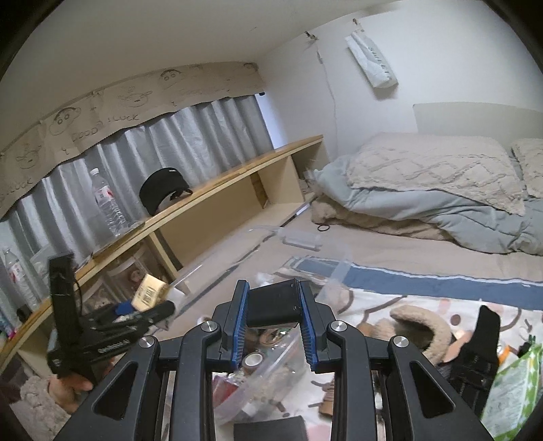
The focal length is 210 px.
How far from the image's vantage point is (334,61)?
791 millimetres

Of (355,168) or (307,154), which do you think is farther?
(307,154)

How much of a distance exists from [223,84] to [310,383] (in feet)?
4.336

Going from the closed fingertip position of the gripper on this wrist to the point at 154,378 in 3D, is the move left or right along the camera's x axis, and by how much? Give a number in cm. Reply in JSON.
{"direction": "left", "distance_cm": 4.3}

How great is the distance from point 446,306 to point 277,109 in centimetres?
134.6

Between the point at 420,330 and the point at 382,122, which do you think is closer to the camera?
the point at 420,330

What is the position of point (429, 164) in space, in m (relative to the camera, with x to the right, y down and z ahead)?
(0.521, -0.229, 0.527)

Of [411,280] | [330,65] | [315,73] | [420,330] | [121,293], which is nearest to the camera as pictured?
[420,330]

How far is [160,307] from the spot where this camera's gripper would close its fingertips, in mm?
150

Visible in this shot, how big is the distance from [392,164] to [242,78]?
100.8 cm

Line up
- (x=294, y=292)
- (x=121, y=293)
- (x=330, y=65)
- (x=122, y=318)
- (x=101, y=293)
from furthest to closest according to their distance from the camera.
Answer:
(x=330, y=65) > (x=121, y=293) > (x=101, y=293) > (x=122, y=318) > (x=294, y=292)

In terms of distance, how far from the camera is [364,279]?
19.84 inches

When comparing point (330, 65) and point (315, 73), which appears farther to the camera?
point (315, 73)

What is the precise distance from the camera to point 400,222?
0.614 metres

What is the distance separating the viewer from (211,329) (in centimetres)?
7.5

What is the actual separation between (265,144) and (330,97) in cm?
49.5

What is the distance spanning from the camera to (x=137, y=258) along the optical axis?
0.558m

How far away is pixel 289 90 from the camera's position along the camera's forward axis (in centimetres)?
105.9

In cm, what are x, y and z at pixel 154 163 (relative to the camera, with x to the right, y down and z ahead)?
(-53.4, -31.7, 79.5)

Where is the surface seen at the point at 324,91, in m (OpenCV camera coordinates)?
(0.283, -0.782, 0.937)

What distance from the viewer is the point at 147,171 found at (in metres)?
0.768

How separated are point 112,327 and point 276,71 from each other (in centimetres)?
141.3

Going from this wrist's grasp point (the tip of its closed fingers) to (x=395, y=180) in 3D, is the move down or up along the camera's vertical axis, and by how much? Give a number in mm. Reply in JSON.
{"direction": "up", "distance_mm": 213}

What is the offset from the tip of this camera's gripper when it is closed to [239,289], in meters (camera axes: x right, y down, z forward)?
(-0.019, -0.006, -0.020)

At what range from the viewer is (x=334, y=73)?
83.7cm

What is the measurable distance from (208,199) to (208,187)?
0.293 meters

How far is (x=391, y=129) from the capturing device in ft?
2.753
